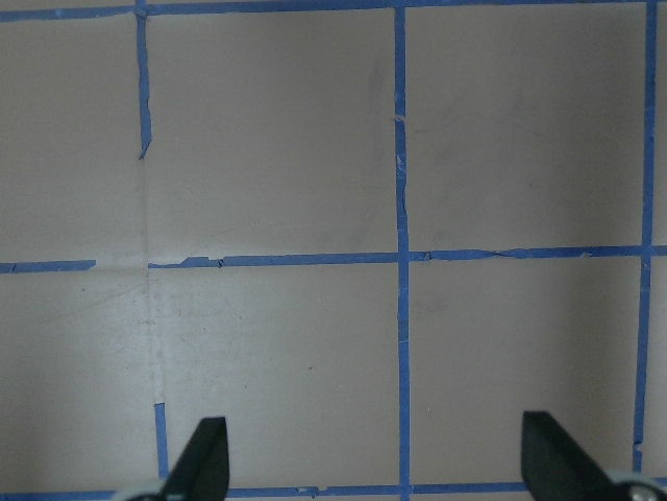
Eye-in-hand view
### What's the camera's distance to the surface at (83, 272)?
18.8in.

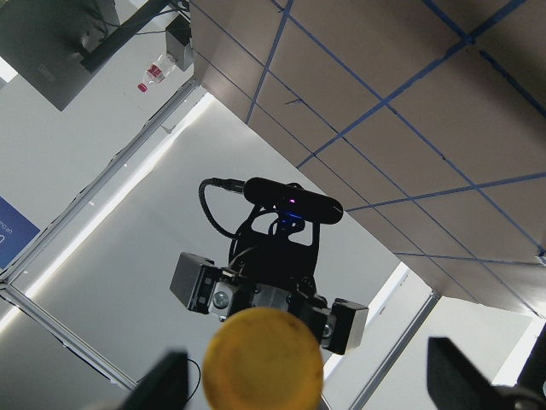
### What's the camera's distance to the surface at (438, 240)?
42.7in.

